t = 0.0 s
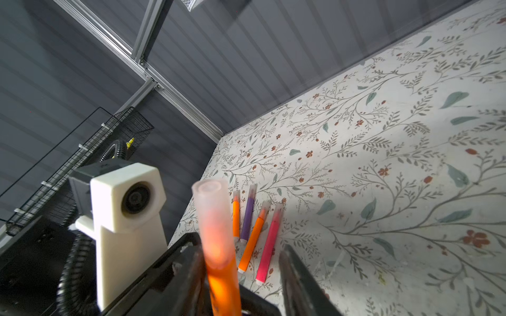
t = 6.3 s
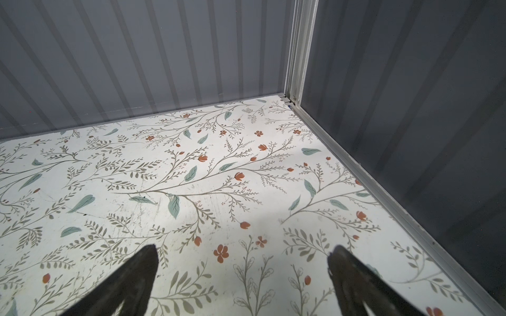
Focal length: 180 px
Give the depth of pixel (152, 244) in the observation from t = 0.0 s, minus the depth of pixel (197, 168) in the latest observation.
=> -15.0 cm
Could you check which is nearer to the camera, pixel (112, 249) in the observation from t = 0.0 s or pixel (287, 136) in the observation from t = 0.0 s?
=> pixel (112, 249) in the observation from t = 0.0 s
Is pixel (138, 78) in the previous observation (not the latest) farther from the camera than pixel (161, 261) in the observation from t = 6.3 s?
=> yes
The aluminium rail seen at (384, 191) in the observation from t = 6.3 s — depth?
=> approx. 26.1 cm
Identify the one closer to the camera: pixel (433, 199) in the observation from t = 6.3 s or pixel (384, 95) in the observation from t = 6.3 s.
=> pixel (433, 199) in the observation from t = 6.3 s
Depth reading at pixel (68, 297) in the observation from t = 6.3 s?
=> approx. 17.0 cm
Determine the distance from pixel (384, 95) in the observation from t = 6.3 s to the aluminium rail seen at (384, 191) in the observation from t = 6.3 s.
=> approx. 13.4 cm
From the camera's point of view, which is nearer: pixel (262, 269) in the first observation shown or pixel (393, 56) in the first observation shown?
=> pixel (262, 269) in the first observation shown
